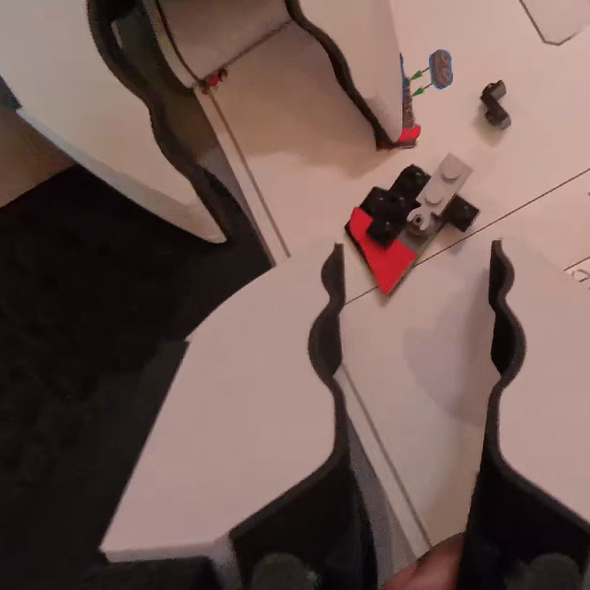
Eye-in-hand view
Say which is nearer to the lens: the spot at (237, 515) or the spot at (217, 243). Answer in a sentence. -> The nearer to the camera, of the spot at (237, 515) and the spot at (217, 243), is the spot at (237, 515).
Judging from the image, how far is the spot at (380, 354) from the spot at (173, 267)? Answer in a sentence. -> Going straight from the spot at (380, 354) to the spot at (173, 267) covers 68mm.
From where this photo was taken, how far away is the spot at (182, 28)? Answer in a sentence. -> The z-distance from the camera to the spot at (182, 28) is 190mm.
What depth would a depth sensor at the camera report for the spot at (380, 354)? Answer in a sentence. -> The z-distance from the camera to the spot at (380, 354) is 162mm.
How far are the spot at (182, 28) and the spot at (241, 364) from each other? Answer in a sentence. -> Between the spot at (182, 28) and the spot at (241, 364), the distance is 142mm.
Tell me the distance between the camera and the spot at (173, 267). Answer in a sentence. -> The distance from the camera to the spot at (173, 267) comes out to 176mm.
